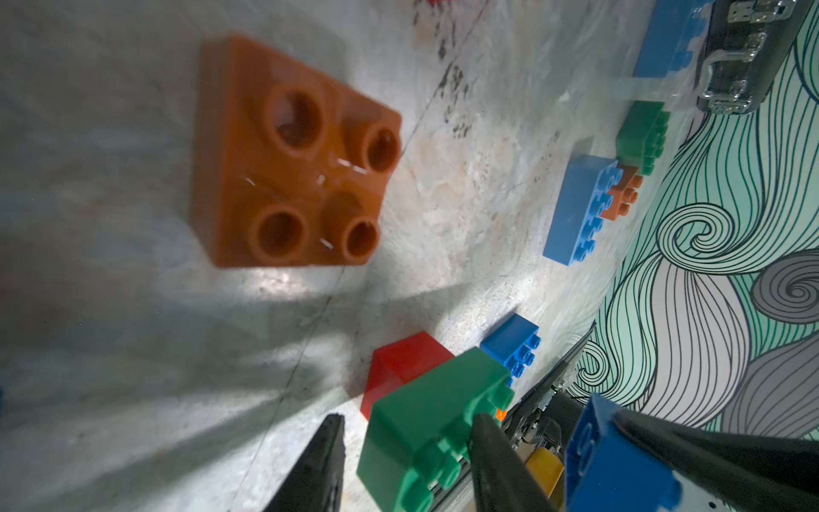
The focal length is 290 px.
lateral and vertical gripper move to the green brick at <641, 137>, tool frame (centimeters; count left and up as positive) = -18.6, 6.8
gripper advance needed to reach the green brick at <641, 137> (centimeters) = 17.8
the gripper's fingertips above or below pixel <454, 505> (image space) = above
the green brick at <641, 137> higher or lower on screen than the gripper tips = higher
